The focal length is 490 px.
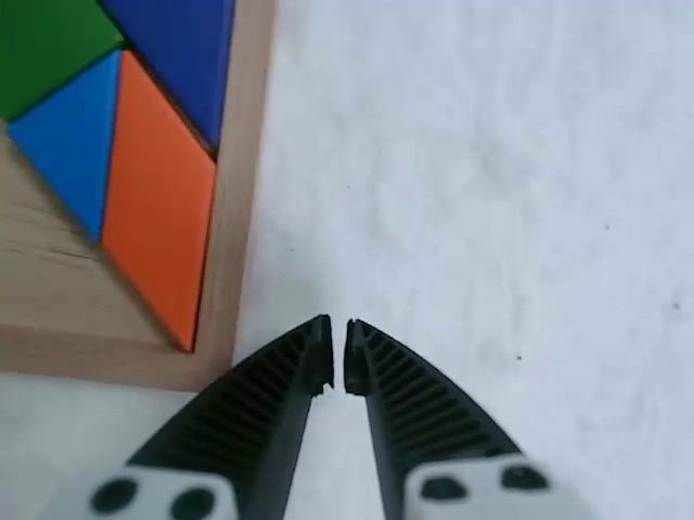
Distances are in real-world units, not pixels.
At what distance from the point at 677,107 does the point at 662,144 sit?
1.1cm

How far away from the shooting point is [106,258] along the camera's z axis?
0.127m

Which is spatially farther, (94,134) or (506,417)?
(506,417)

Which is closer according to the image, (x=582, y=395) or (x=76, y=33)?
(x=76, y=33)

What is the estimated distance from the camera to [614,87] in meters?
0.134

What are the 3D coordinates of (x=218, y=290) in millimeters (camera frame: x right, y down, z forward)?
(-35, 8, 125)

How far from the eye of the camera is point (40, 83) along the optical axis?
116 millimetres

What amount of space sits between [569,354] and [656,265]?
3.5 centimetres

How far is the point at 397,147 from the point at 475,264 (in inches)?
1.51

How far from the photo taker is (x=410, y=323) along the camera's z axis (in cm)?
13.4

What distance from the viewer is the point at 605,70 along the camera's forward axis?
133mm

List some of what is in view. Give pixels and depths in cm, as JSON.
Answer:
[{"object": "orange parallelogram", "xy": [156, 211], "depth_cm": 12.0}]

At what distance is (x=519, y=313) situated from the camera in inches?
5.36

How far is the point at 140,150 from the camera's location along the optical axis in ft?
0.387

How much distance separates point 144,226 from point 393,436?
7.8cm

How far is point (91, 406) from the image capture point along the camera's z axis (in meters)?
0.131

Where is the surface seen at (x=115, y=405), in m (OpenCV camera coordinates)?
(-0.065, 0.039, 0.131)
